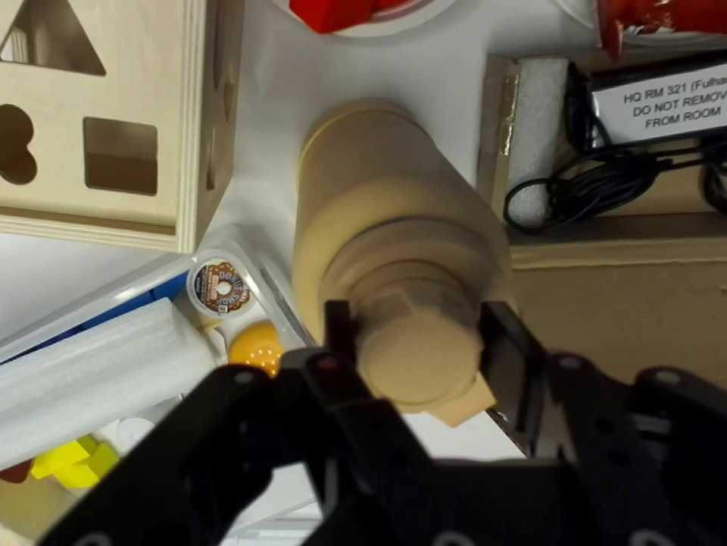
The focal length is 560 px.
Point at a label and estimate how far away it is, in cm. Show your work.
Position in the image: (714, 97)
Edges: (682, 73), (695, 132)
Size in pixels = √((695 − 682)² + (132 − 73)²) = 60 px
Actual size ≈ 3.9 cm
Depth = focal length × actual size ÷ size in pixels = 560 × 3.9 ÷ 60 = 36.4 cm
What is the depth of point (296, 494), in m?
0.424
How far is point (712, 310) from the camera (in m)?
0.373
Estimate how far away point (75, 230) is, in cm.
27.9
